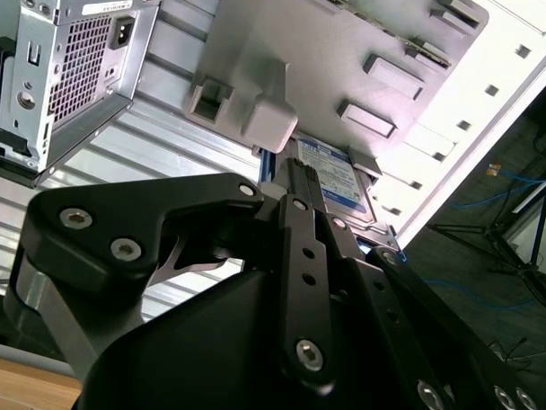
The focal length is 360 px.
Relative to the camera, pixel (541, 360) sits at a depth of 185.9 cm.
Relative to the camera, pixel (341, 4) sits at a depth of 28.8 cm.
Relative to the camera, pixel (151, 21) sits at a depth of 31.0 cm.
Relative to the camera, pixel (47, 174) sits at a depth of 22.6 cm.
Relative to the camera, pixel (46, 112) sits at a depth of 19.3 cm.
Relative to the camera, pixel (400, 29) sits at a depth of 31.3 cm.
